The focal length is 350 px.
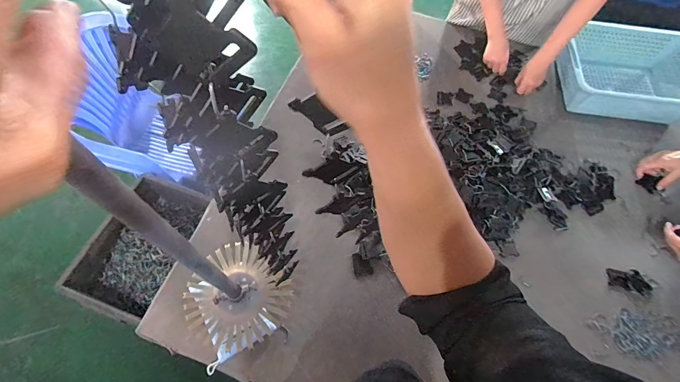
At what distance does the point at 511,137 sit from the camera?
39.58 inches

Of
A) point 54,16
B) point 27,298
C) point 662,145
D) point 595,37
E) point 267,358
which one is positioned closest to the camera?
point 54,16

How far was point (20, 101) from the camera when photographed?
0.251ft

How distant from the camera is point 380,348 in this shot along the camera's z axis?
724 millimetres

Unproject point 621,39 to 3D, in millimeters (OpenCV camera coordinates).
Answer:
(942, -507, 1185)

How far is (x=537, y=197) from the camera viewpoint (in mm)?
931

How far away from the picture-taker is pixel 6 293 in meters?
1.417

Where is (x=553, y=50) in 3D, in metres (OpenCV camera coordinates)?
(0.630, -0.415, 1.045)

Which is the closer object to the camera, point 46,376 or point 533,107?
point 533,107

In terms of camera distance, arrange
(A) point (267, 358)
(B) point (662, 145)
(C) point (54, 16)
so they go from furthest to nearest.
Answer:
(B) point (662, 145) → (A) point (267, 358) → (C) point (54, 16)

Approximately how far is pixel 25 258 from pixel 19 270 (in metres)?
0.049

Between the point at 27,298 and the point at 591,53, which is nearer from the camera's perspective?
the point at 591,53

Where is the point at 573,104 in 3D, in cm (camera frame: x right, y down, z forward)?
(73.5, -27.2, 111.3)

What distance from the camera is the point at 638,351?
0.794 meters

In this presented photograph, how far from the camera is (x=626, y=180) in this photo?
1008 millimetres

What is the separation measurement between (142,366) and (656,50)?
2.145 metres

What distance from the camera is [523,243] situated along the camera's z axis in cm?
88.0

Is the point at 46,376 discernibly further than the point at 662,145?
Yes

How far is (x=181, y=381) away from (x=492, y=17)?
1.668 m

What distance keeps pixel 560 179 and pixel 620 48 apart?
2.032 ft

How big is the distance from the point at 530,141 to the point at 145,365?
156.6cm

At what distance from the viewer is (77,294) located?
0.825 metres

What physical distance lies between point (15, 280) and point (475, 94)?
191.6 cm
